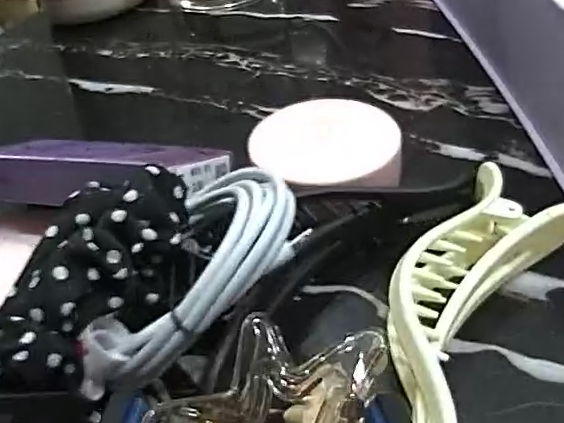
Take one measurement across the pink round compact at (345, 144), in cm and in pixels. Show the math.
Physical size ≈ 4.9 cm
Edge pixels: (248, 144), (400, 144)
Apparent size = 400 - 248 = 152 px
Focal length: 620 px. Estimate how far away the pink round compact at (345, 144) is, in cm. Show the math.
Distance from the camera = focal length × physical size / apparent size = 620 × 4.9 / 152 = 20.0 cm
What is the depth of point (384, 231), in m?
0.18
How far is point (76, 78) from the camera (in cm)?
31.4
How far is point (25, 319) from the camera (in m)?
0.14
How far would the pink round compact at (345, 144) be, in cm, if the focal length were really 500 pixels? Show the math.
Distance from the camera = focal length × physical size / apparent size = 500 × 4.9 / 152 = 16.1 cm
